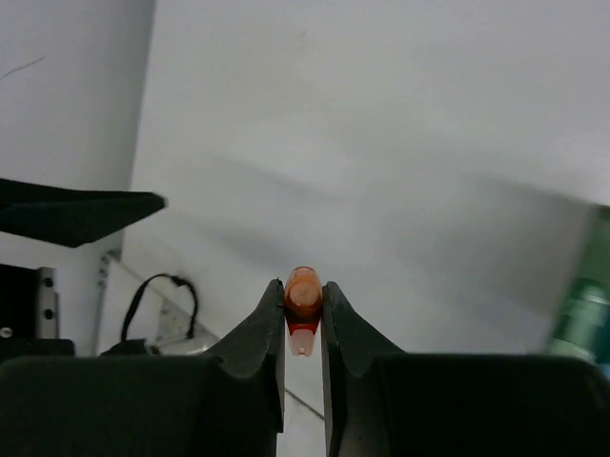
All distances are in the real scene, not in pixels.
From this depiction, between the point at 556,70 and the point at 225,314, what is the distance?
0.537 m

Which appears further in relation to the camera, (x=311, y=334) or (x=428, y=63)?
(x=428, y=63)

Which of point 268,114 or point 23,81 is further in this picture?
point 23,81

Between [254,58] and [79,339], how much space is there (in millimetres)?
773

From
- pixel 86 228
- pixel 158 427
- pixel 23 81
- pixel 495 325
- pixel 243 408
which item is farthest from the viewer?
pixel 23 81

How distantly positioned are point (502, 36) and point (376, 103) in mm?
141

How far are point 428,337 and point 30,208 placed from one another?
38.5cm

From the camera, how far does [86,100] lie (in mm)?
697

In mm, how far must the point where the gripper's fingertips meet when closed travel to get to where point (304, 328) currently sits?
24

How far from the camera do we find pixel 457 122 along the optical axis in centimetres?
39.1

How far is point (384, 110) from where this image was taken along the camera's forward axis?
17.19 inches

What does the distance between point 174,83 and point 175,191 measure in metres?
0.190

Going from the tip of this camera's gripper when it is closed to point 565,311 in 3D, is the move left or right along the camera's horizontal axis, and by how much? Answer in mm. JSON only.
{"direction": "right", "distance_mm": 154}

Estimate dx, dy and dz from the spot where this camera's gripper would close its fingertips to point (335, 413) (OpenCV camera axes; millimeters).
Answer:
(7, 13, -79)

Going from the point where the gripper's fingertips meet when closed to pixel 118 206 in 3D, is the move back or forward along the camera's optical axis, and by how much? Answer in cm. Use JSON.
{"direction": "forward", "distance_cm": 5.4}

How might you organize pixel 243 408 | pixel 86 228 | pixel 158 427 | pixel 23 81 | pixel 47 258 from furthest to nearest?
pixel 47 258 > pixel 23 81 > pixel 86 228 > pixel 243 408 > pixel 158 427

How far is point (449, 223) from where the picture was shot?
40.2cm

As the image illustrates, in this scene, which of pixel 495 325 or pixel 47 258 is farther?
pixel 47 258

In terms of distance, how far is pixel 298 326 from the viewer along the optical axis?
126 mm

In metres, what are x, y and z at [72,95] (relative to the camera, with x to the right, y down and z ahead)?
(-0.437, -0.252, 0.678)

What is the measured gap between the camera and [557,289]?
0.349 meters

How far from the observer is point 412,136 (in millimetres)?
420

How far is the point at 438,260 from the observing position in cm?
41.2

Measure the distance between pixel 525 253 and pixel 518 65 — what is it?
0.182m

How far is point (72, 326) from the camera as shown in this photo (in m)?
0.861

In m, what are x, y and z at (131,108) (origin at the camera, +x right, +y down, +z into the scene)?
(-0.371, -0.257, 0.764)

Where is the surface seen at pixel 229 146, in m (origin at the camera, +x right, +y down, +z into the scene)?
(-0.129, -0.136, 0.585)
